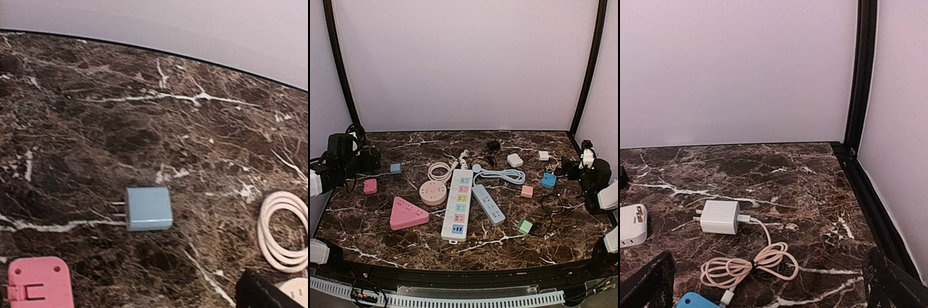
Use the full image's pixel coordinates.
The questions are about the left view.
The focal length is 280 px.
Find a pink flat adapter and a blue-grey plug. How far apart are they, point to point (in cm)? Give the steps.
Pink flat adapter: at (38, 292), depth ≈ 21.4 cm
Blue-grey plug: at (148, 209), depth ≈ 26.4 cm
Difference in the image plane ≈ 12.0 cm
Depth difference = 26.4 − 21.4 = 5.0 cm
Straight-line distance = √(difference in the image plane² + depth difference²) = √(12.0² + 5.0²) = 13.0 cm
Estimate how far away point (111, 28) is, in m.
0.460
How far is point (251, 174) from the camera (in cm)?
33.7
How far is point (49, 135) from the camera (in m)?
0.329
